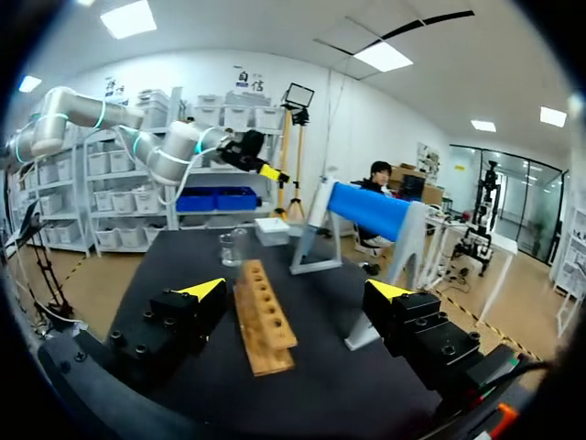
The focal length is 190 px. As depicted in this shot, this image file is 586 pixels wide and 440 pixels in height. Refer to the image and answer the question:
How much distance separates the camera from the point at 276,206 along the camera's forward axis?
2190 mm

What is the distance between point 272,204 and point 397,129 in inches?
115.59

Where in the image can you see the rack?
[263, 315]

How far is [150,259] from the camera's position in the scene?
1.578 feet

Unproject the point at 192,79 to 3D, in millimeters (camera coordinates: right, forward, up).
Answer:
(-1322, 1745, 1710)

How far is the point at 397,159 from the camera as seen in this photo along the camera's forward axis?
11.053 ft

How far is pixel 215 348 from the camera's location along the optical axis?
25.8cm

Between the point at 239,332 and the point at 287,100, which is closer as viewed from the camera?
the point at 239,332

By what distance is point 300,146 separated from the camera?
2128mm

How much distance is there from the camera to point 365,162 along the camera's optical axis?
306.8cm

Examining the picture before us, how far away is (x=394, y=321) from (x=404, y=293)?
0.047ft

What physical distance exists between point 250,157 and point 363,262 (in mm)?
1969

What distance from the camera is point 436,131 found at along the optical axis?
3.72 meters

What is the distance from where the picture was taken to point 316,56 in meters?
2.03

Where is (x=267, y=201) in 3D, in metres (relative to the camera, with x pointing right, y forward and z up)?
(-0.363, 2.412, 0.161)

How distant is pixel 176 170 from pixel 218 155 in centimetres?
12.6

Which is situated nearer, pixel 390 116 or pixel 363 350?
pixel 363 350

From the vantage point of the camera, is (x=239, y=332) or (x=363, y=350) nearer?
(x=363, y=350)
